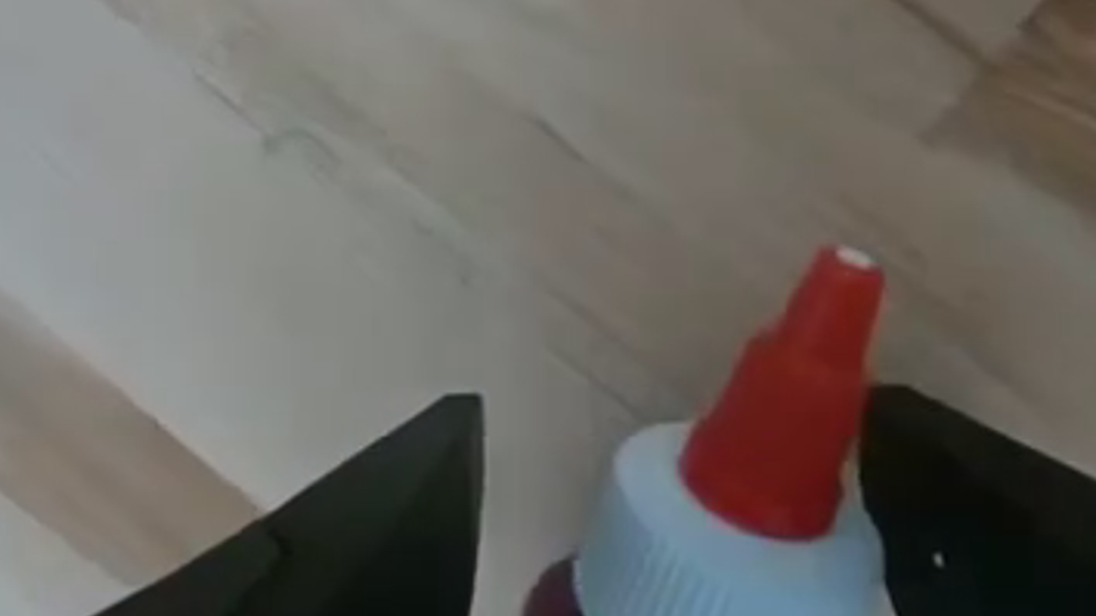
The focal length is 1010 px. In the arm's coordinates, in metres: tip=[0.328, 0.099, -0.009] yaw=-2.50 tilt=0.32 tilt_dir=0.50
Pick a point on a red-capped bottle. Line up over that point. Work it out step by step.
Red-capped bottle: at (716, 577)
Spot straight below the gripper: (687, 436)
Error right in the picture ≈ 0.008 m
Error up in the picture ≈ -0.002 m
Picture right, in the arm's axes = (cos(yaw), sin(yaw)) = (cos(-2.50), sin(-2.50)) = (-0.801, -0.598)
Picture up, in the arm's axes = (-sin(yaw), cos(yaw)) = (0.598, -0.801)
Move = error right × picture right + error up × picture up = 0.008 × (-0.801, -0.598) + (-0.002) × (0.598, -0.801) = (-0.008, -0.003) m
New position = tip + move = (0.328, 0.099) + (-0.008, -0.003) = (0.320, 0.096) m
Length of the move = √((-0.008)² + (-0.003)²) = 0.009 m
Lined up to begin with (within 0.02 m)? 0.009 < 0.02, so yes
